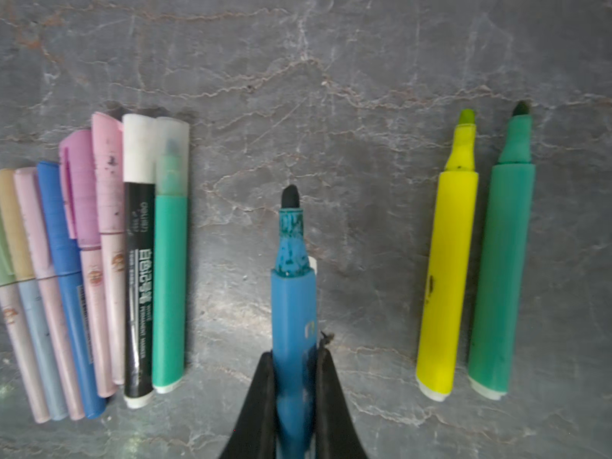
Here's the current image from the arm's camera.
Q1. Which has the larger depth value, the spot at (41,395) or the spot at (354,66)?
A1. the spot at (41,395)

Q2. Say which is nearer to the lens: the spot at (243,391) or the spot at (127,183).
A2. the spot at (127,183)

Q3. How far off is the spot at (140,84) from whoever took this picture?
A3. 13.3 cm

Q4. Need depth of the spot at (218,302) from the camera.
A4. 14.2 cm

